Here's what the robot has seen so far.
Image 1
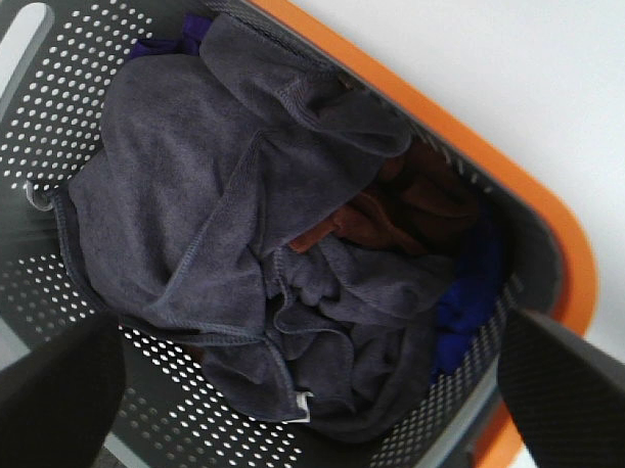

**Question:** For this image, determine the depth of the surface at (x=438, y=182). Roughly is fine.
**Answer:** About 13 inches from the camera.

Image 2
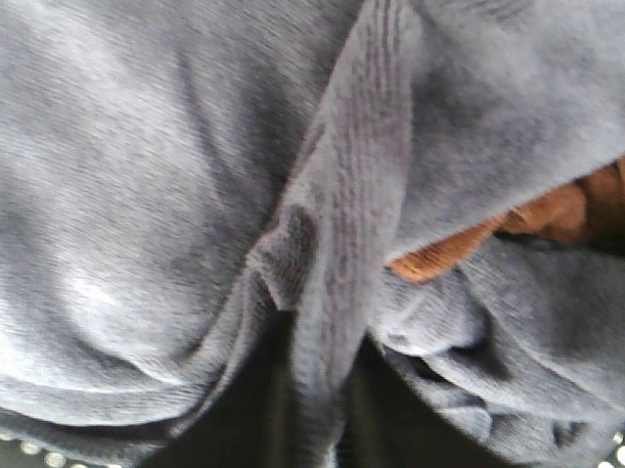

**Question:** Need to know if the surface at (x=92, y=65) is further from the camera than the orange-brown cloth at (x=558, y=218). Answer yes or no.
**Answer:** No.

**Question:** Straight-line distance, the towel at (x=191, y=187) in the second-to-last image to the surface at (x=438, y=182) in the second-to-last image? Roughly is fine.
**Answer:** Best guess: 7 inches.

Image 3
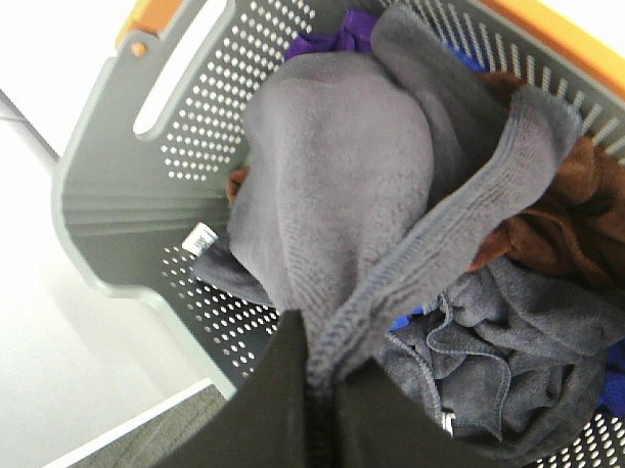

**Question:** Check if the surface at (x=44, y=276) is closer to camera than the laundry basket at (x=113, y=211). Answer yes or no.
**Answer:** No.

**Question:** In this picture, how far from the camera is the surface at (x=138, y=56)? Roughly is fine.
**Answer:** Around 12 inches.

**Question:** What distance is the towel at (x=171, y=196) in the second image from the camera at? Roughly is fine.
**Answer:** 5 inches from the camera.

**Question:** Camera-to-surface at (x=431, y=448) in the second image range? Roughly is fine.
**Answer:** I'd say 3 inches.

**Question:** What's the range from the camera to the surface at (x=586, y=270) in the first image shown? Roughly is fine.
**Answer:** Approximately 8 inches.

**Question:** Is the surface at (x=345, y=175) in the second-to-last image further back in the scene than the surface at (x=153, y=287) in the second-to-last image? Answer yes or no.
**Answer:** No.

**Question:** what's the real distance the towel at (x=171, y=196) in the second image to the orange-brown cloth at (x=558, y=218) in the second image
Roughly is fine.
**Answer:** I'd say 4 inches.

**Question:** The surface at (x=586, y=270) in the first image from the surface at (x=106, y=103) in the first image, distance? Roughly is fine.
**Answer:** Approximately 14 inches.

